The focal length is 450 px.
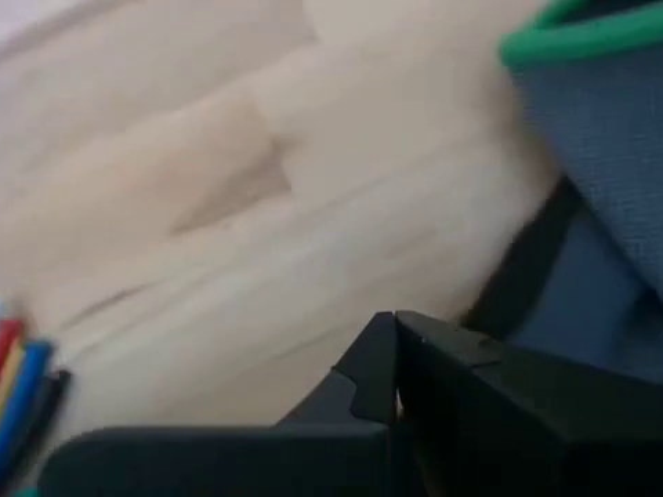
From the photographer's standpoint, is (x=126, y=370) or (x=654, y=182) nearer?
(x=654, y=182)

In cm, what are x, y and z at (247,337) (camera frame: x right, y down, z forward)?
(-2.3, 2.5, 12.7)

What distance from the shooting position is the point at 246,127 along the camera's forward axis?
12.9cm

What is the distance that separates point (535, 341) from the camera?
0.338 ft

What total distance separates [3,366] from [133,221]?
5.8 cm

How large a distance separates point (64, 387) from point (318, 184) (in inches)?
3.74

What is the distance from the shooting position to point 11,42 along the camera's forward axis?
139 millimetres

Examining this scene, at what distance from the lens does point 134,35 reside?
13.5cm

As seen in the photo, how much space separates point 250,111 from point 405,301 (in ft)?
0.228

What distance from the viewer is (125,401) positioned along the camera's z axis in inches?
5.16

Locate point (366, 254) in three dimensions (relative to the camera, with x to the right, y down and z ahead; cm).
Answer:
(1.0, 0.2, 12.4)

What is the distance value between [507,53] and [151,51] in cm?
10.0

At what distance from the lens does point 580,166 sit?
9.9 cm

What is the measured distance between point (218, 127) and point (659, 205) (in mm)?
112

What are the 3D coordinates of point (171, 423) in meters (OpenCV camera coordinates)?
(-0.046, 0.050, 0.129)

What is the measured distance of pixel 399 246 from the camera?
12.3 centimetres

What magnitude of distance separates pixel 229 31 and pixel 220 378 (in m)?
0.100

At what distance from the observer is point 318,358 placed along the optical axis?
12.5cm

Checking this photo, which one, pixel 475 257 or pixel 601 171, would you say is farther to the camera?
pixel 475 257

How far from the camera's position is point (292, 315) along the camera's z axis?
0.413 ft

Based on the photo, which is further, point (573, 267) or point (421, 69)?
point (421, 69)
